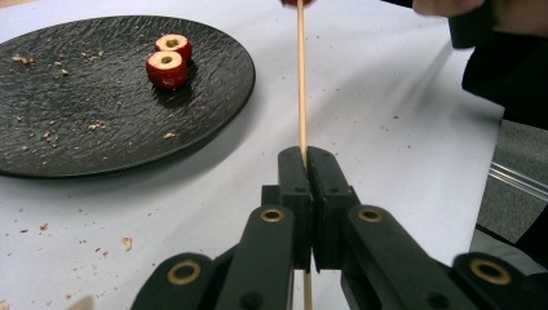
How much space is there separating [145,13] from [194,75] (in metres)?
0.173

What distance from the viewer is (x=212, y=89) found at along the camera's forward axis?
0.719 ft

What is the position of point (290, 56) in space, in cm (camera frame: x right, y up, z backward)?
(1.7, 10.4, -29.4)

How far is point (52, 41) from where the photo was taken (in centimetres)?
24.1

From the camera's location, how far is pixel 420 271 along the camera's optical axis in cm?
5.2

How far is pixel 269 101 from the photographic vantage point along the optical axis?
0.780 ft

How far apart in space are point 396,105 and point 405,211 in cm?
11.3

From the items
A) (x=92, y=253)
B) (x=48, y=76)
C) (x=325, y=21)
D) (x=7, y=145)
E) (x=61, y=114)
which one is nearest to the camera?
(x=92, y=253)

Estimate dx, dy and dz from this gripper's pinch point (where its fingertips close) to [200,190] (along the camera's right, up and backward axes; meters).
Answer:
(-0.054, -0.014, -0.058)

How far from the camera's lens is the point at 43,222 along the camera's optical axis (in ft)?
0.488

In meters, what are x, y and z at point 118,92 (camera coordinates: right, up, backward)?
(-0.120, 0.049, -0.215)

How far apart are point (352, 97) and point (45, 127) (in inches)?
9.07

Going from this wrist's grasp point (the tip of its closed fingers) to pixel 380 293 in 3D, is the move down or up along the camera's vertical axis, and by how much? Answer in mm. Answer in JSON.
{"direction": "down", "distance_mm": 19}

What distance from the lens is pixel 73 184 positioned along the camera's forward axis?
167 mm

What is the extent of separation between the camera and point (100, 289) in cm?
12.9

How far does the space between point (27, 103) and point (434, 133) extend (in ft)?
0.989

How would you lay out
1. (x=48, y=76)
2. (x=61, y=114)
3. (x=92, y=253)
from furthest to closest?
(x=48, y=76)
(x=61, y=114)
(x=92, y=253)

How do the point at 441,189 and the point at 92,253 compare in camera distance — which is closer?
the point at 92,253

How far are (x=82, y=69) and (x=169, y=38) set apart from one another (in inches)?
3.00

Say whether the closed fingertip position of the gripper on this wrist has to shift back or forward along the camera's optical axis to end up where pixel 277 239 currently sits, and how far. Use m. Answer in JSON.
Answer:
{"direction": "back", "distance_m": 0.051}

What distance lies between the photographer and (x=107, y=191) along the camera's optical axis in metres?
0.165

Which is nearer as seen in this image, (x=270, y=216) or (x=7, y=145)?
(x=270, y=216)

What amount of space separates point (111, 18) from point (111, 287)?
254 mm

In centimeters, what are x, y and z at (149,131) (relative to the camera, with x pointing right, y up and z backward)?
(-8.2, 1.6, -18.4)

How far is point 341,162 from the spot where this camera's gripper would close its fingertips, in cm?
9.0

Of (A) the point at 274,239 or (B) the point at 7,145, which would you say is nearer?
(A) the point at 274,239

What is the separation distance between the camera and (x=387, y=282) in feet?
0.166
